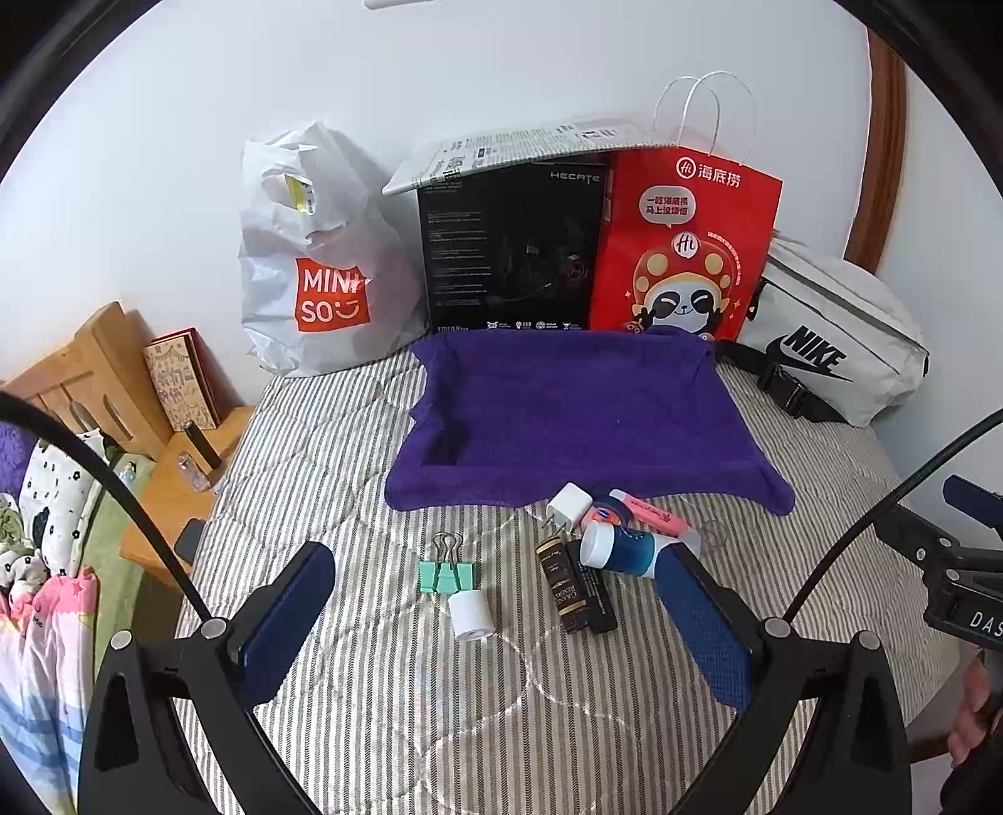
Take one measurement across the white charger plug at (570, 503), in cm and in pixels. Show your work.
True size ~ 3.5 cm
Edge pixels: (555, 521), (584, 490)
Size in pixels = sqrt((584 - 555)**2 + (521 - 490)**2) = 42 px
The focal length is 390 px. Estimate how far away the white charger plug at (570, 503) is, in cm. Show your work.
Distance from the camera = focal length * true size / size in pixels = 390 * 3.5 / 42 = 32.5 cm
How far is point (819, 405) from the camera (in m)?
0.39
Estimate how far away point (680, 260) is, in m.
0.40
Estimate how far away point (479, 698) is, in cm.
22.3
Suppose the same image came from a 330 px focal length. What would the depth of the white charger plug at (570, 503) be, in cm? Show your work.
Distance from the camera = focal length * true size / size in pixels = 330 * 3.5 / 42 = 27.5 cm
